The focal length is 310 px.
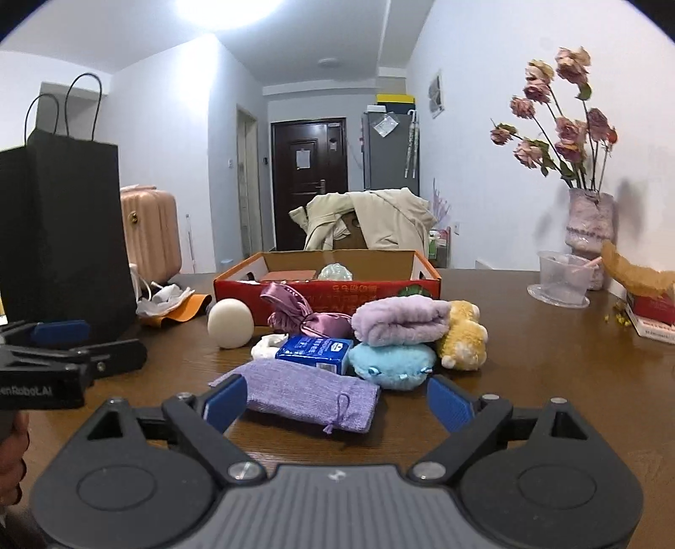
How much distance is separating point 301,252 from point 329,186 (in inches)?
170.09

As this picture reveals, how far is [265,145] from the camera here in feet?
14.03

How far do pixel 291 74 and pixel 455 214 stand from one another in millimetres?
3350

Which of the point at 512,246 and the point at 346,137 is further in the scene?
the point at 346,137

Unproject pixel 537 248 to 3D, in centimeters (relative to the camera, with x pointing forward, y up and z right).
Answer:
(96.8, 20.2, 72.1)

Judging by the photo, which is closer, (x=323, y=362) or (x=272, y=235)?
(x=323, y=362)

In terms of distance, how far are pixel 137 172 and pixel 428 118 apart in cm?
286.5

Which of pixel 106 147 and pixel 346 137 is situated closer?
pixel 106 147

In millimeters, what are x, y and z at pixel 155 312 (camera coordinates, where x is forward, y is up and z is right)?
(454, -13, -301)

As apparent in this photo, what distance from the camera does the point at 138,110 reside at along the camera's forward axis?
2.28 meters

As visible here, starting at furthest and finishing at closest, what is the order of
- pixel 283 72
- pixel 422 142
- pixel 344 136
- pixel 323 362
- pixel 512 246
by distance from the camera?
pixel 344 136
pixel 283 72
pixel 422 142
pixel 512 246
pixel 323 362

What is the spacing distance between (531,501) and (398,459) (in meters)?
0.20

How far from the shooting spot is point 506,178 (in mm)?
1150

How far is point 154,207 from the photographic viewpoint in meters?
0.60

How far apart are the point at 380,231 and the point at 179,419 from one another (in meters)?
1.23

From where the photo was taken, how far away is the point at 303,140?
4369 mm

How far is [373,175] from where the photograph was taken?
2979mm

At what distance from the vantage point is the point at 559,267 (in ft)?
1.63

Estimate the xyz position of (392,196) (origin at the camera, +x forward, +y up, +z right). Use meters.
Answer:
(1.229, 0.446, 0.218)

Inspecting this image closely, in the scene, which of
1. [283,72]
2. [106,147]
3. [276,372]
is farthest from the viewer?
[283,72]

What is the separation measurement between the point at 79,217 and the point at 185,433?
439 millimetres

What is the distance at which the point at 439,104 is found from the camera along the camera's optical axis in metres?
1.89

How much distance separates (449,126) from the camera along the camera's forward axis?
1.81m
